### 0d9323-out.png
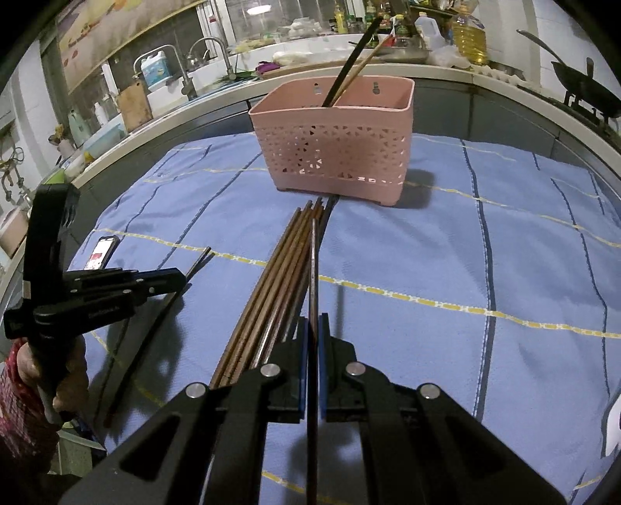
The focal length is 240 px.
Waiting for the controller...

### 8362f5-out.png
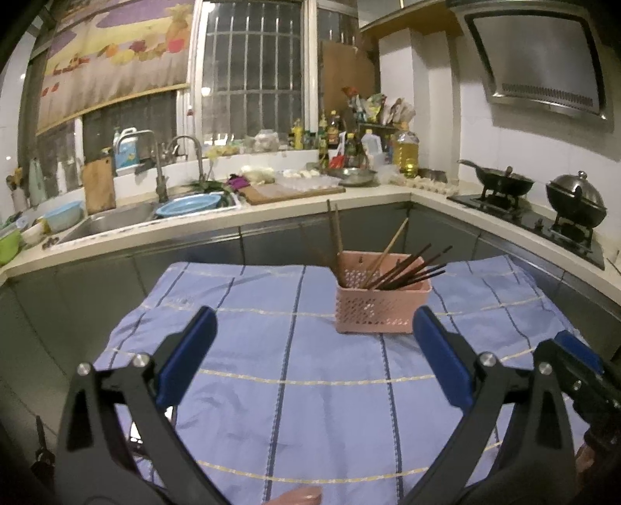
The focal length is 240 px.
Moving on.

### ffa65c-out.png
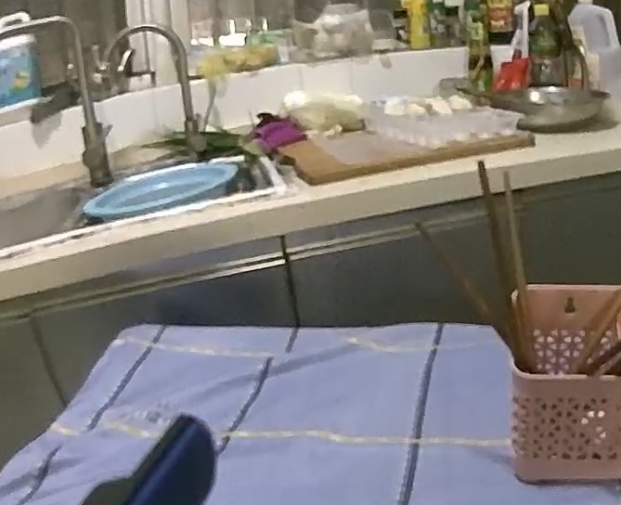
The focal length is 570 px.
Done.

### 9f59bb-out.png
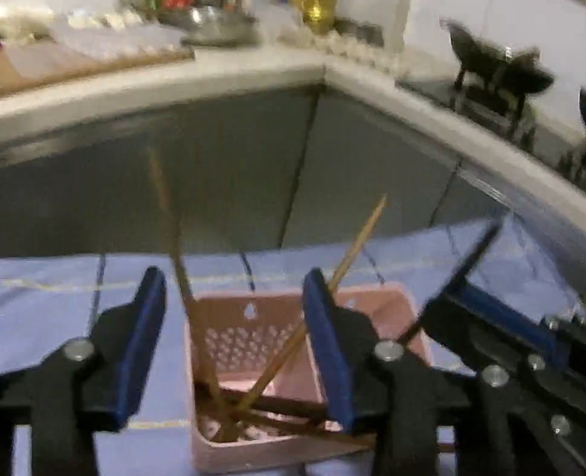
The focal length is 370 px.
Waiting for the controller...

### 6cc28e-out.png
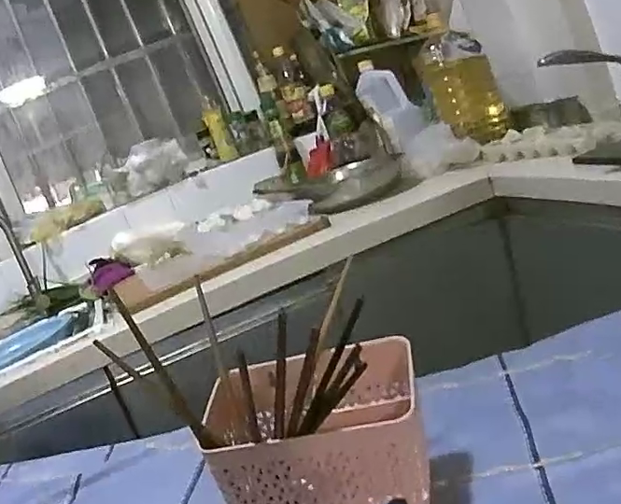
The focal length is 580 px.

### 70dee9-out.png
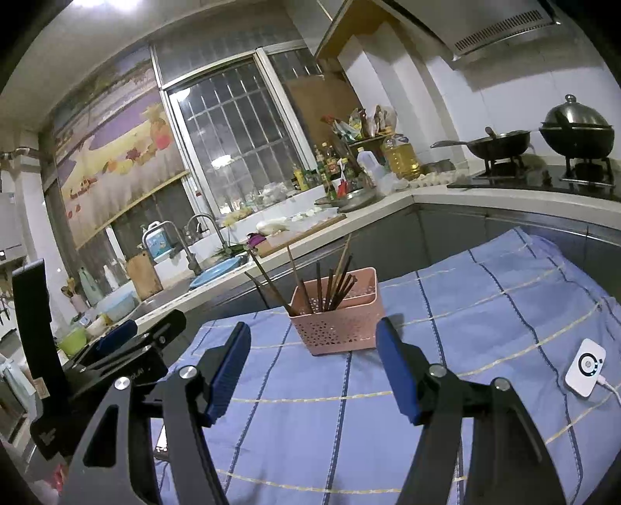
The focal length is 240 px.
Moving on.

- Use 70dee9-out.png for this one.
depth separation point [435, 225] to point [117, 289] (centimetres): 31
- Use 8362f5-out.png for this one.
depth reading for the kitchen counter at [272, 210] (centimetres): 76
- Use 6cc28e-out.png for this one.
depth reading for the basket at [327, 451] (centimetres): 38
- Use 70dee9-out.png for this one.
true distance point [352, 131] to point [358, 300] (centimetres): 110
